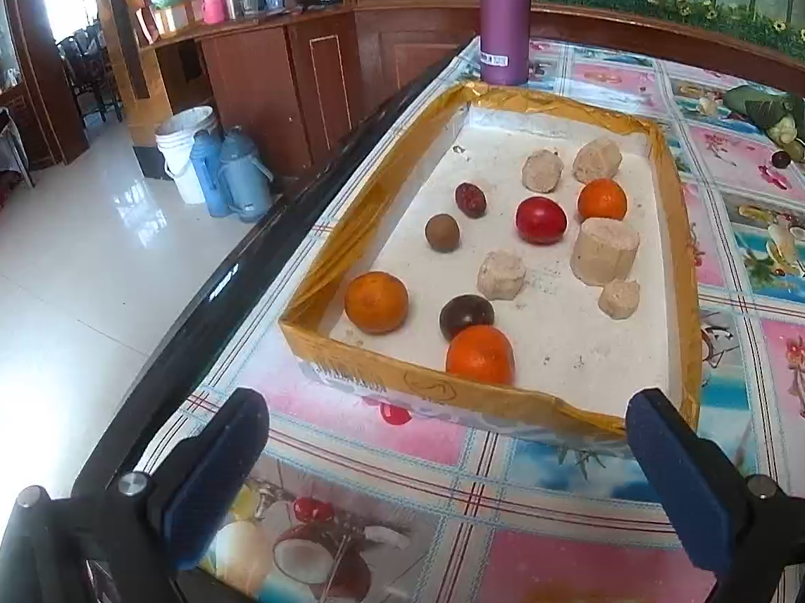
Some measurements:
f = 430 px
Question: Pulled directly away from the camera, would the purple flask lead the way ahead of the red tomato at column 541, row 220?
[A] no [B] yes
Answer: B

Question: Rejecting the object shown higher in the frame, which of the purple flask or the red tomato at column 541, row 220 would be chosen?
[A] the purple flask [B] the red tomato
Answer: B

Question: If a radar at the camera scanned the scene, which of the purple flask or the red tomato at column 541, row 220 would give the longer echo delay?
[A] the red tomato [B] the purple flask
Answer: B

